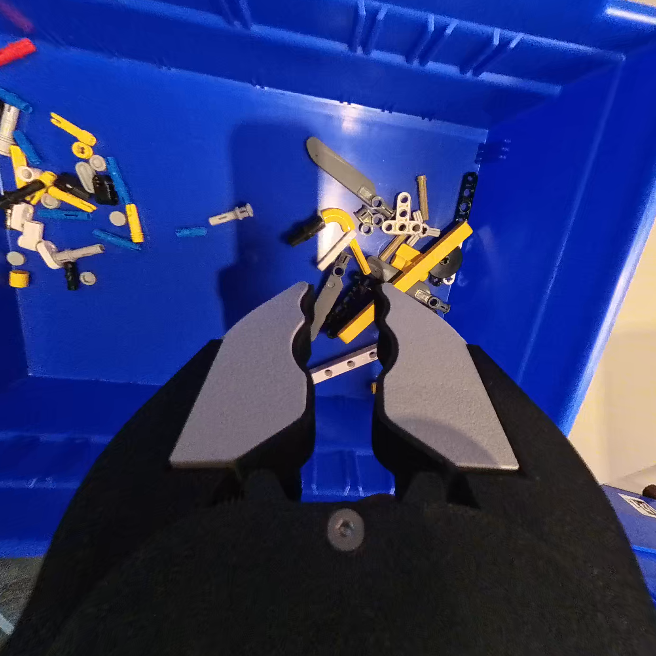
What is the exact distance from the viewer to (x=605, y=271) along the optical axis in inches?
4.25

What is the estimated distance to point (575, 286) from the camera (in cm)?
11.9

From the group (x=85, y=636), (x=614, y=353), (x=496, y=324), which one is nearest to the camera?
(x=85, y=636)

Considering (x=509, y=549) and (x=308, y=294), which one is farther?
(x=308, y=294)

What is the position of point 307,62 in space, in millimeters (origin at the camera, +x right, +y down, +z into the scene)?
(-9, -116, 132)

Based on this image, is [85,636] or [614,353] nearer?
[85,636]

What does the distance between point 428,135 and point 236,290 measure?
0.480ft

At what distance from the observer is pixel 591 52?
10.0 centimetres

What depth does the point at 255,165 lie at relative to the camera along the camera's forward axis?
176 mm

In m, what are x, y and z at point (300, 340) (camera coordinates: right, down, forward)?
(-0.008, 0.003, 0.099)

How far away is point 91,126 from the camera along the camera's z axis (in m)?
0.167

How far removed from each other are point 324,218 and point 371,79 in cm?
7.0

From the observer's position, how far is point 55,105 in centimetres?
16.3

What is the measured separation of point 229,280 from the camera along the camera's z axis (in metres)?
0.198

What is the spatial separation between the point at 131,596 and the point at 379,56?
16.8 cm

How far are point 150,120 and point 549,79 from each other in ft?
0.624

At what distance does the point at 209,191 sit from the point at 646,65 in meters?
0.192

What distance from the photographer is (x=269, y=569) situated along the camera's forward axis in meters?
0.048

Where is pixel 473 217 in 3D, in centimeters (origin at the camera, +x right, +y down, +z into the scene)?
(8.9, -6.8, 18.4)

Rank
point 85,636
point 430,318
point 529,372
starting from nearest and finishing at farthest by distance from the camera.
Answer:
point 85,636 → point 430,318 → point 529,372

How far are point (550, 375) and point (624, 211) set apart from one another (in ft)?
0.219

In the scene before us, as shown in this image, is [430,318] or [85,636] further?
[430,318]

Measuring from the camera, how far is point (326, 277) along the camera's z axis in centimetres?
20.1
